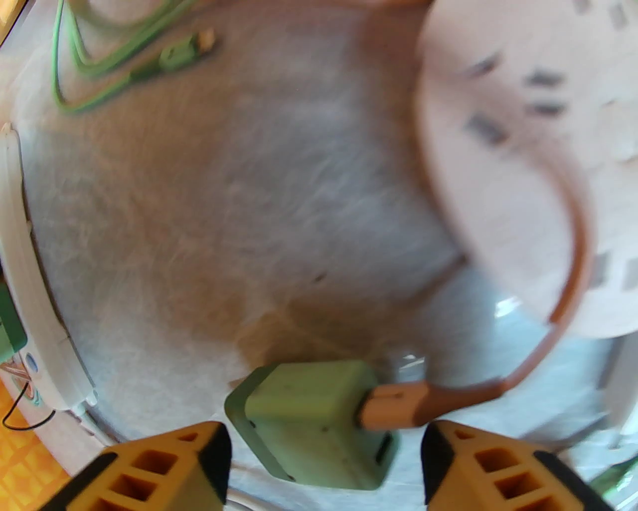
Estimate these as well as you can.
Q: Would the test x < width / 2 evaluate to true for the round socket at (523,149)?
A: No
Q: Applying a synthetic depth-of-field filter focused right near the lens, which would lose more detail, the green plug at (309,424) or the round socket at (523,149)?
A: The green plug
Q: If this photo were rotated a quarter turn clockwise, which part would the round socket at (523,149) end up in, top or bottom?
A: Bottom
